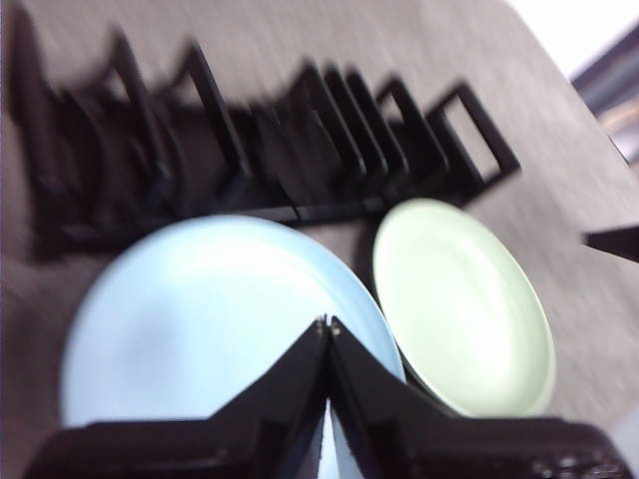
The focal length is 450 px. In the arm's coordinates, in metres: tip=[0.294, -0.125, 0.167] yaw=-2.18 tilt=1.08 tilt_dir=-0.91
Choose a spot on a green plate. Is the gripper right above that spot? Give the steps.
Green plate: at (462, 308)
Spot straight below the gripper: (182, 448)
Error right in the image ~ 0.229 m
Error up in the image ~ 0.140 m
Image right, in the arm's axes = (cos(yaw), sin(yaw)) = (cos(-2.18), sin(-2.18)) = (-0.572, -0.820)
Image up, in the arm's axes = (-sin(yaw), cos(yaw)) = (0.820, -0.572)
Move = error right * image right + error up * image up = 0.229 * (-0.572, -0.820) + 0.140 * (0.820, -0.572) = (-0.016, -0.268) m
New position = tip + move = (0.294, -0.125) + (-0.016, -0.268) = (0.278, -0.393) m
Length of the move = sqrt((-0.016)**2 + (-0.268)**2) = 0.268 m
Lined up (within 0.02 m)? 0.268 >= 0.02, so no
